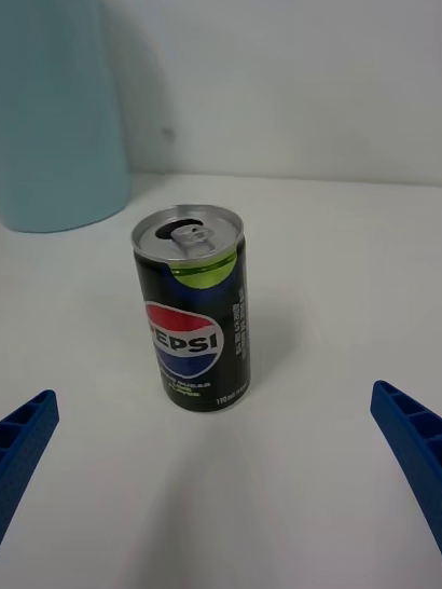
Operator: Farther one, the surface at (420, 106) or the can?
Robot: the surface at (420, 106)
